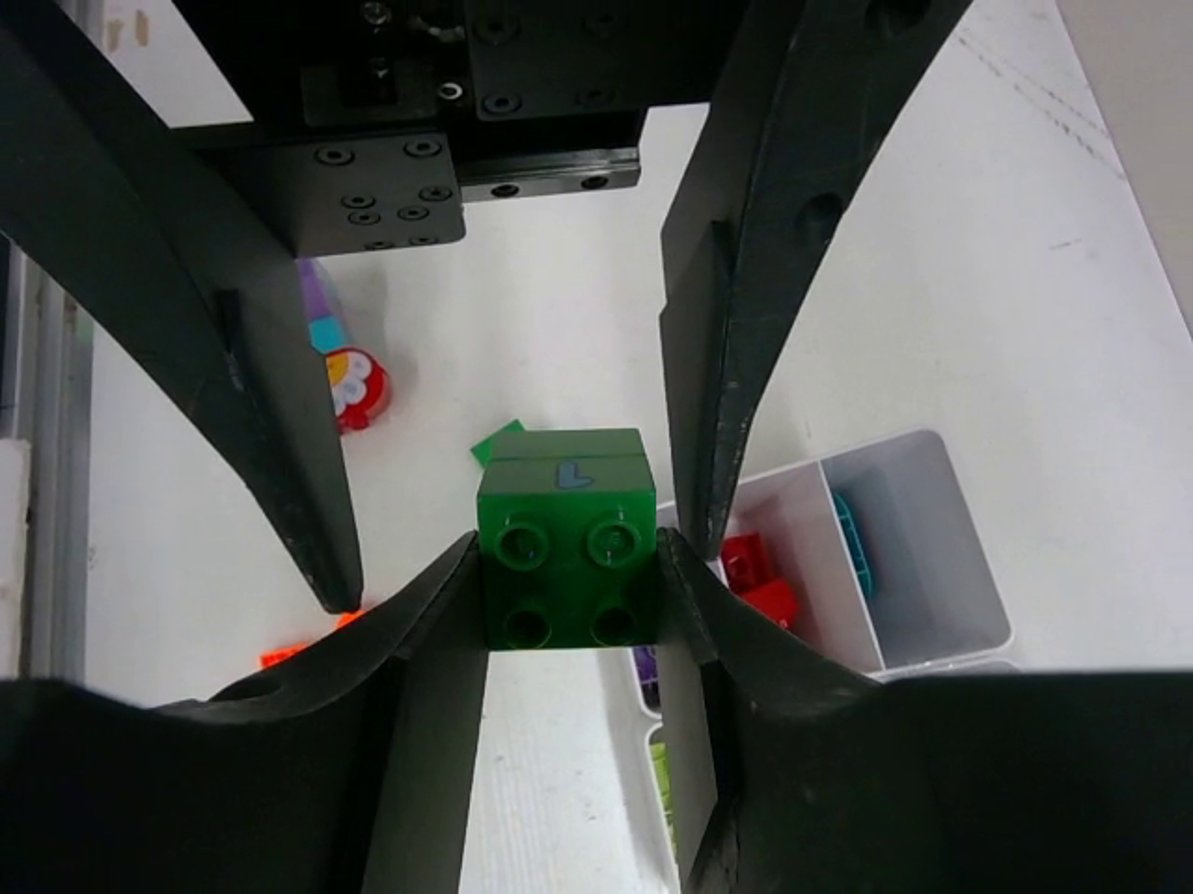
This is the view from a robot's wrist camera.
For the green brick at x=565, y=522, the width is 3cm.
